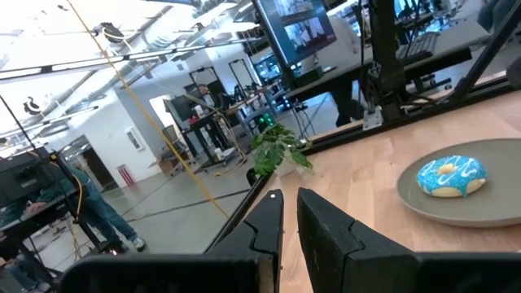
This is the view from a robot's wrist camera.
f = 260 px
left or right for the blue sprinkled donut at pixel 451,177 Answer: right
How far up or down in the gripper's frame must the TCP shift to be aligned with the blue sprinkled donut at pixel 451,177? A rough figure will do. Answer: 0.11 m down
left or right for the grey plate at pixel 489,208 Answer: right
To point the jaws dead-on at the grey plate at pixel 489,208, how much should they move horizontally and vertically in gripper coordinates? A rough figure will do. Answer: 0.27 m right; 0.12 m down
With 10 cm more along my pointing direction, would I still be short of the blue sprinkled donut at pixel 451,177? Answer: yes
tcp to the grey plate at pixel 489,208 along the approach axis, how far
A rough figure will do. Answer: around 0.18 m
